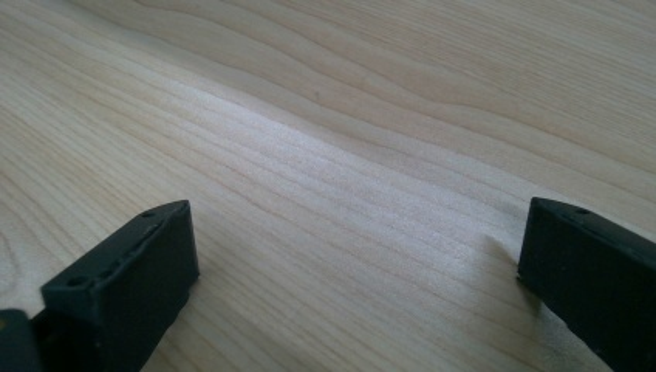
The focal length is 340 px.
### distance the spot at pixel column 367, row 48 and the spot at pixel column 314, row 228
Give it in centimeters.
8.1 cm

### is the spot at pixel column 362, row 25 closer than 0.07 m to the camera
No

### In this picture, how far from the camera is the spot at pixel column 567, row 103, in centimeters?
12.6 cm

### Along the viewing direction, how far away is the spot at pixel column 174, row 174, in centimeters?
11.1 cm

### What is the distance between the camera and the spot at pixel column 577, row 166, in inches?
4.5 in

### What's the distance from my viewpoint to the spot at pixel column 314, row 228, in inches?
4.0 in

